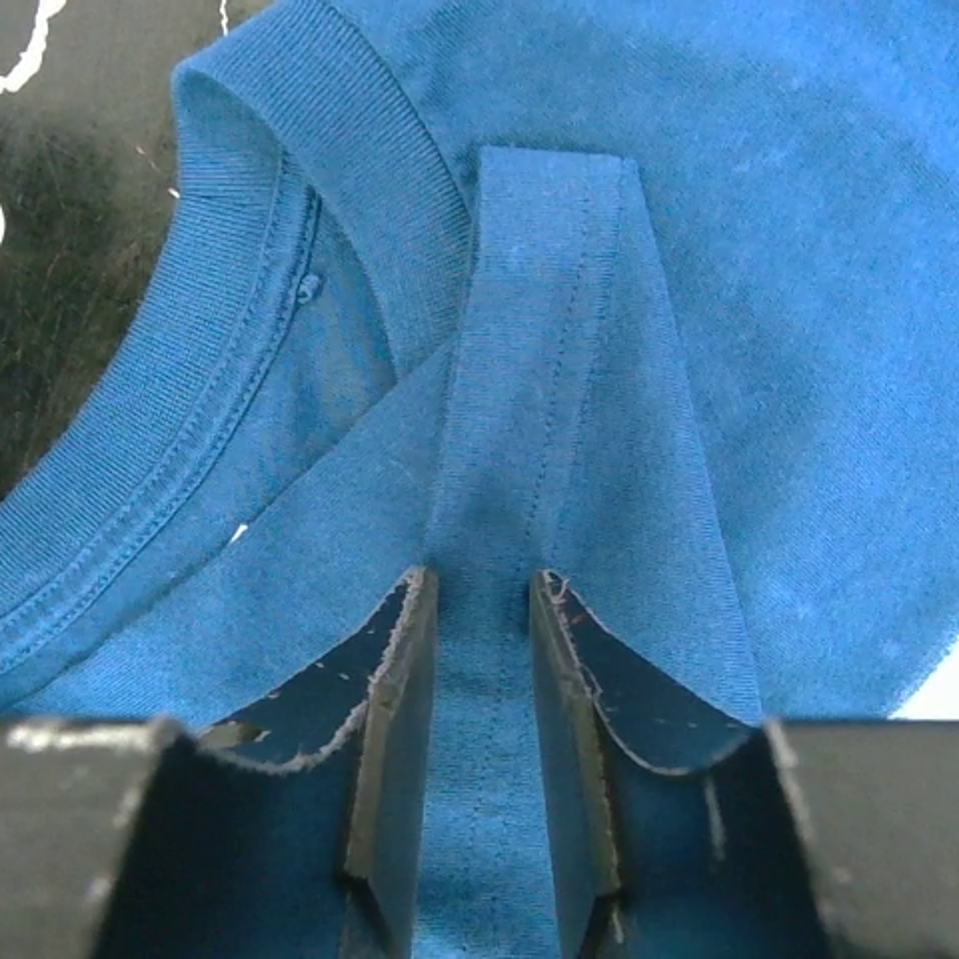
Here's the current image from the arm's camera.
For the fingertips to be even with the blue cloth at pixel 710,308, the arm must advance 37 millimeters.
The ribbed hem at pixel 306,80 lies to the gripper's left.
To line up with the blue cloth, the gripper must shift right.
The remaining forward travel before the fingers are even with the ribbed hem at pixel 306,80 is 57 millimeters.
